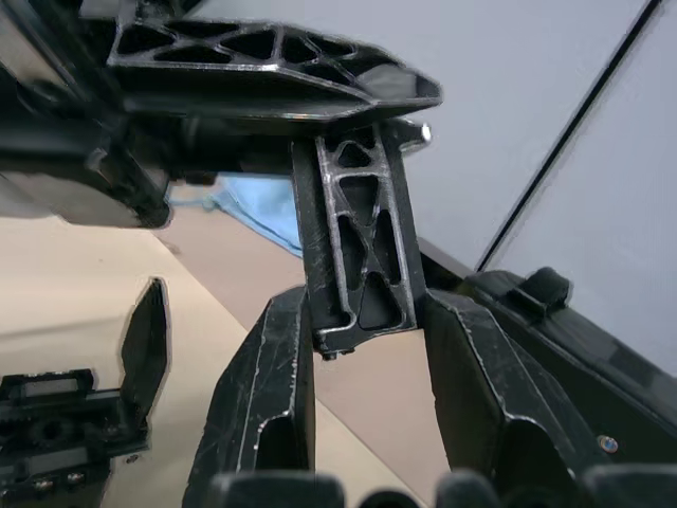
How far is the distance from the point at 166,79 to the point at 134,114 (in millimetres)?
11

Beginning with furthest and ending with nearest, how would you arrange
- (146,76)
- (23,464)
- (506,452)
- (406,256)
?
1. (23,464)
2. (406,256)
3. (146,76)
4. (506,452)

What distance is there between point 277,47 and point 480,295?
0.436 meters

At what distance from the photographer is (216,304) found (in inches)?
15.73

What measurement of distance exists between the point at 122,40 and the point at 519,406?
100 mm

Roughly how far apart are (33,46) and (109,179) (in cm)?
2.6

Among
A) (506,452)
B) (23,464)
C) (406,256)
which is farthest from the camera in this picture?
(23,464)

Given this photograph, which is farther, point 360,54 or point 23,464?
point 23,464

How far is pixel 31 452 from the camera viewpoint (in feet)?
0.495

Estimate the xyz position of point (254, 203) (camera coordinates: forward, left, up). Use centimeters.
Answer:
(62.7, 13.1, 7.6)

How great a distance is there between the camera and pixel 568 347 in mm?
422

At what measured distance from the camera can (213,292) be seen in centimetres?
41.5

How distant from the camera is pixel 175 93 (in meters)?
0.087

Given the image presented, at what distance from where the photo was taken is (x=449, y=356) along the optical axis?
0.258ft

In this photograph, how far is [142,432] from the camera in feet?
0.569

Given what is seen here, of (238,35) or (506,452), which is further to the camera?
(238,35)

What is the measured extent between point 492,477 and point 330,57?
0.089 metres

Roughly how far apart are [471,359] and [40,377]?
0.614 feet

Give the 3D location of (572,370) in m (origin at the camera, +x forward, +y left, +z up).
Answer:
(0.404, -0.224, -0.113)

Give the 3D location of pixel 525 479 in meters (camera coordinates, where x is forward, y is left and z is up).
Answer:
(0.061, -0.027, -0.033)

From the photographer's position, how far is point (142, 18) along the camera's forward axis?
0.295ft

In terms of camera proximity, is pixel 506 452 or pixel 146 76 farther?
pixel 146 76

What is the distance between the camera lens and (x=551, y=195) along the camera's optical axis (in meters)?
0.742
